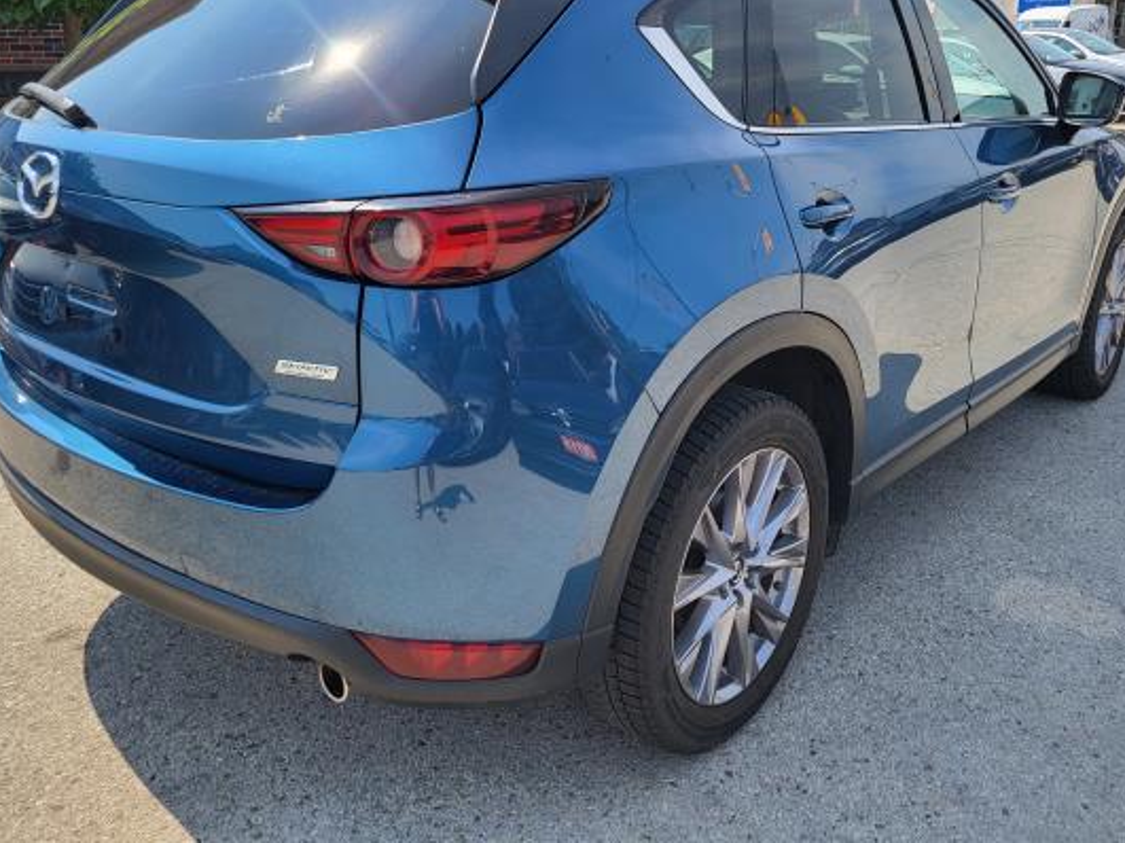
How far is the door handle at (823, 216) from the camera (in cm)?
195.3
